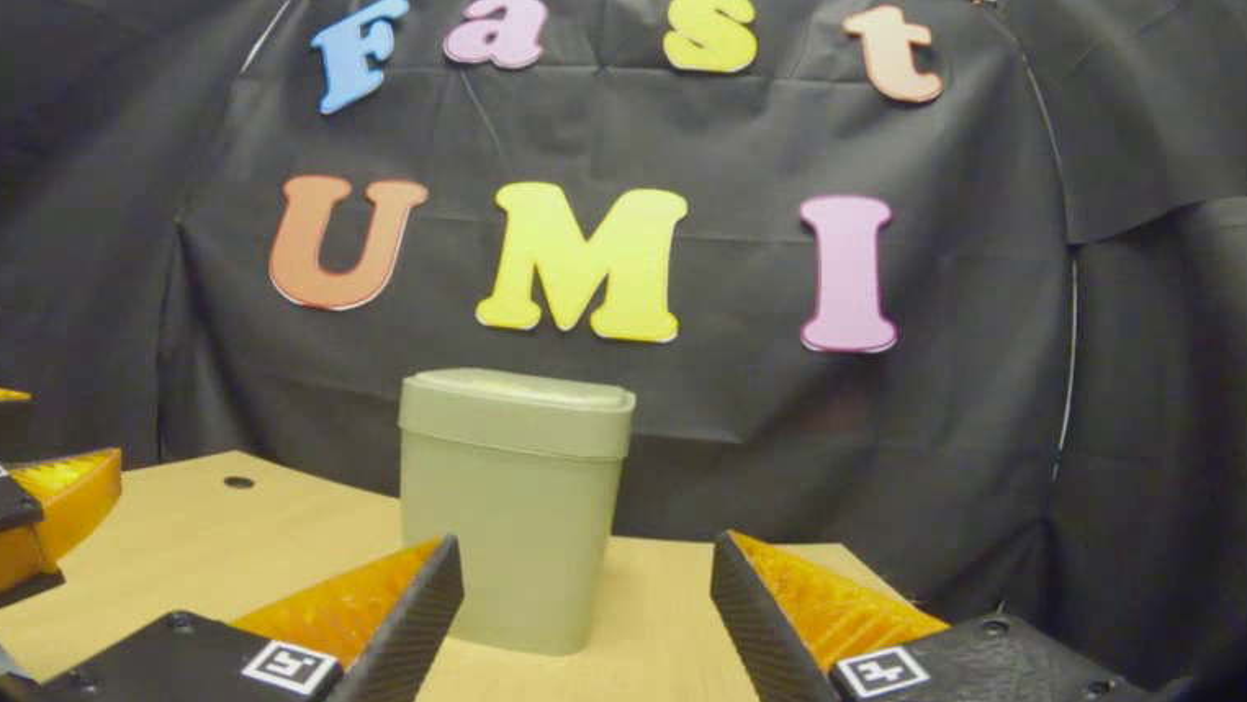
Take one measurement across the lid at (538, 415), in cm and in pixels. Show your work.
Real span ≈ 19.0 cm
Edges: (401, 397), (630, 427)
Span in the image = √((630 − 401)² + (427 − 397)²) = 231 px
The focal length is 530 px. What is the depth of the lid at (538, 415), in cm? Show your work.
Depth = focal length × real span ÷ span in the image = 530 × 19.0 ÷ 231 = 43.6 cm
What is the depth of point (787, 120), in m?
0.875
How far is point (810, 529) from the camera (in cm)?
79.2
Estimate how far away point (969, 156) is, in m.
0.753
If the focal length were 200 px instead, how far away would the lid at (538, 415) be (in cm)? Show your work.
Depth = focal length × real span ÷ span in the image = 200 × 19.0 ÷ 231 = 16.5 cm
